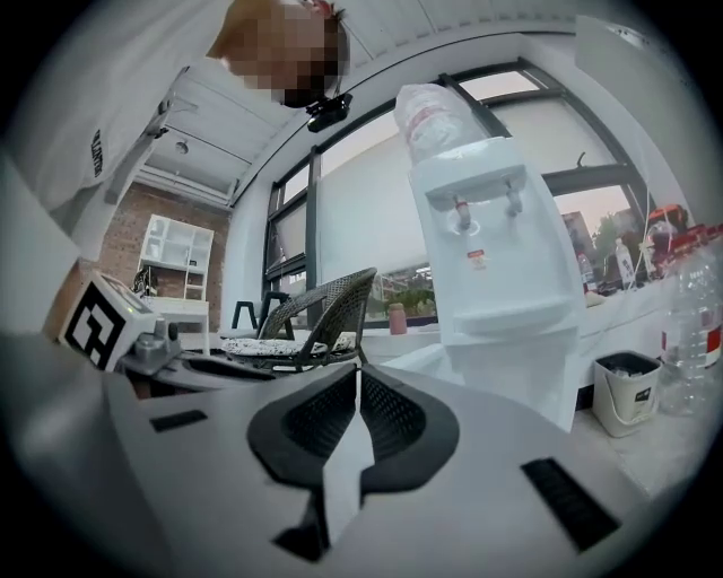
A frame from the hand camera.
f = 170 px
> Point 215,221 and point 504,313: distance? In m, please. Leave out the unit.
3.72
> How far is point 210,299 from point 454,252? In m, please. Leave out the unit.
3.22
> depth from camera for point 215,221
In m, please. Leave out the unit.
2.37
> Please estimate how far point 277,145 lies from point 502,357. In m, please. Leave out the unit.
2.79
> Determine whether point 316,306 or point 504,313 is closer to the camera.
point 504,313
